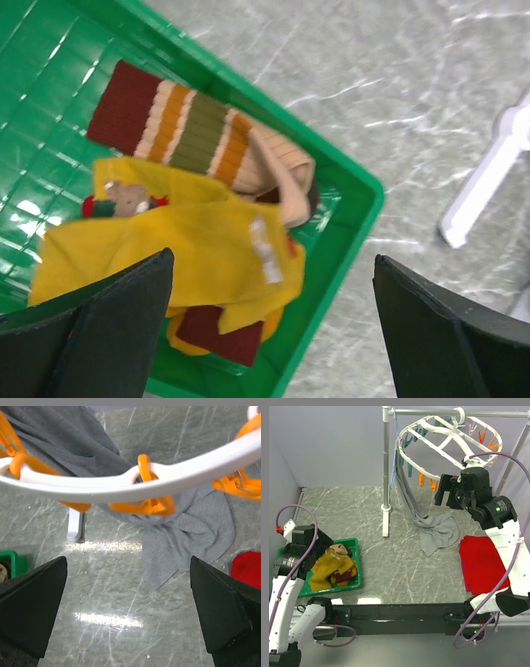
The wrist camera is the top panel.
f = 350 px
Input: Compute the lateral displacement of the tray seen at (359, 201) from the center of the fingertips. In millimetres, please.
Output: Right: 75 millimetres.
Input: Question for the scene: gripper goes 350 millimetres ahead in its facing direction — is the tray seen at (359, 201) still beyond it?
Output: No.
